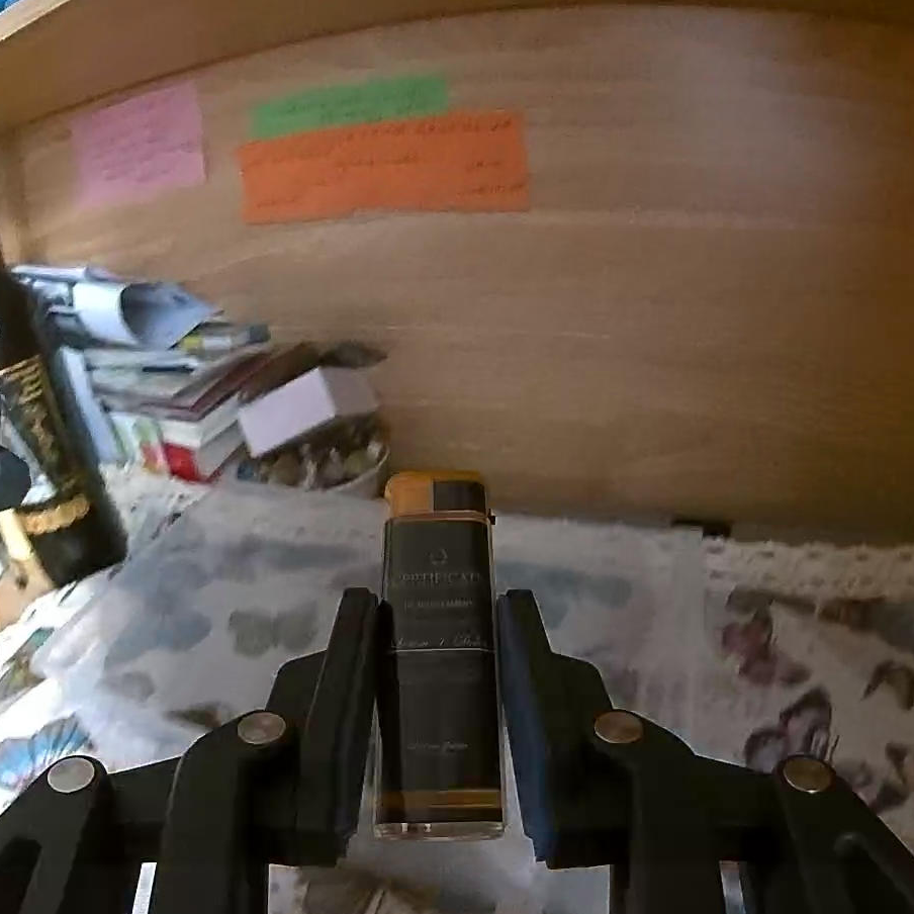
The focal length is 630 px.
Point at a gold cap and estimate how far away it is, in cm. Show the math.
Position in the image: (415, 495)
Edge pixels: (385, 495), (484, 490)
Span in the image = √((484 - 385)² + (495 - 490)²) = 99 px
Actual span ≈ 2.1 cm
Distance = focal length · actual span / span in the image = 630 · 2.1 / 99 = 13.4 cm
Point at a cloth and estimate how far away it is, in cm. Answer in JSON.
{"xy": [852, 699], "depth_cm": 23.6}
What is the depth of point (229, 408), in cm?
40.1
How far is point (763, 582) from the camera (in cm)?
31.9
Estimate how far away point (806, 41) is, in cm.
24.7
